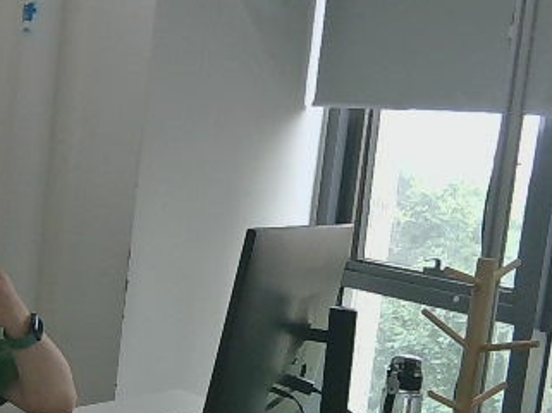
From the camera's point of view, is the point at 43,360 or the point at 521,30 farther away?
the point at 521,30

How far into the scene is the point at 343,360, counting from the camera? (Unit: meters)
1.20 m

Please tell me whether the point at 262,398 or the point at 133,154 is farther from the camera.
the point at 133,154

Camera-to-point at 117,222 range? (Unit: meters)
1.68 m

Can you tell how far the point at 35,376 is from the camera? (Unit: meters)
1.28 m

